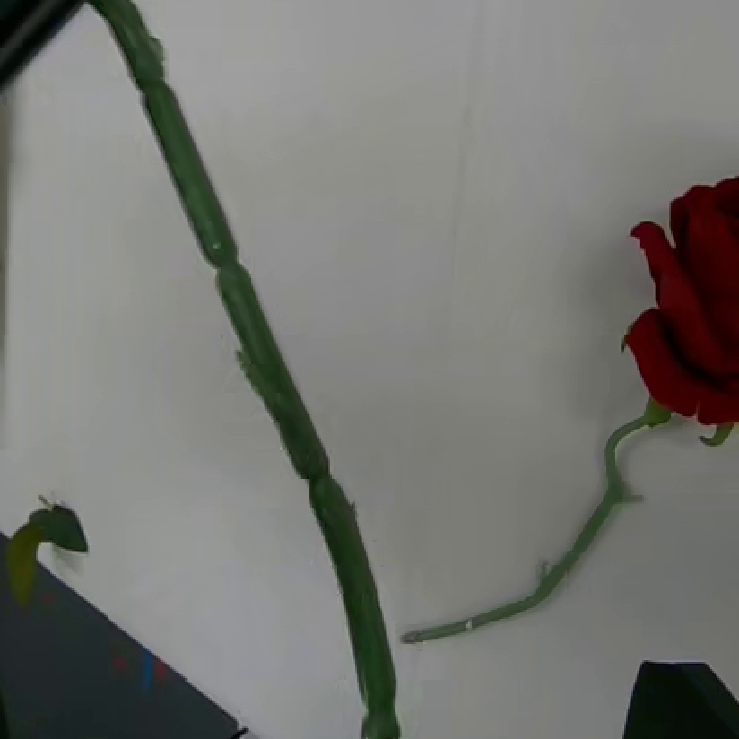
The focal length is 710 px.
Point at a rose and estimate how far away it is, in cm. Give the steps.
Location: (693, 345)
Edges: (681, 196), (681, 415)
Size in the image = 415 - 196 = 219 px
True size ≈ 7.8 cm
Depth = focal length · true size / size in the image = 710 · 7.8 / 219 = 25.3 cm
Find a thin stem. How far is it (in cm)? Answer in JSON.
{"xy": [614, 488], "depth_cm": 32.1}
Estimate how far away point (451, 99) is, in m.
0.356
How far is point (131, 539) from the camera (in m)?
0.592
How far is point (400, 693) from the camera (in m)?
0.417
